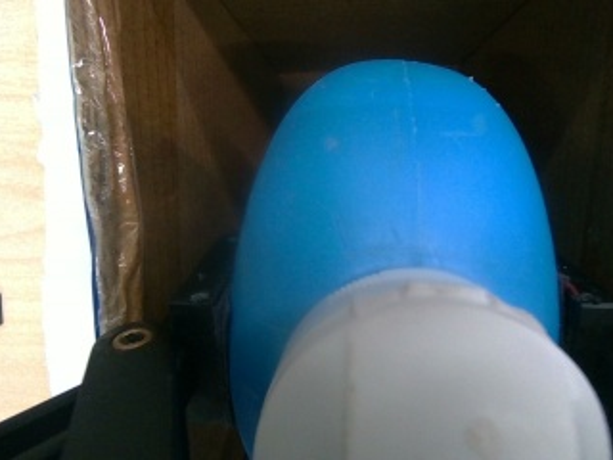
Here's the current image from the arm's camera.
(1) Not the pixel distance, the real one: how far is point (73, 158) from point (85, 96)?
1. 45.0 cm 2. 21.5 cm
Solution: 2. 21.5 cm
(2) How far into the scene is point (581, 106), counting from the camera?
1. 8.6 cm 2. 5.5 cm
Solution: 1. 8.6 cm
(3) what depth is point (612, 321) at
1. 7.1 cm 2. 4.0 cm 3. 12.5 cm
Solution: 1. 7.1 cm
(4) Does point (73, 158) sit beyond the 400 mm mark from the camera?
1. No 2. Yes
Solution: 1. No
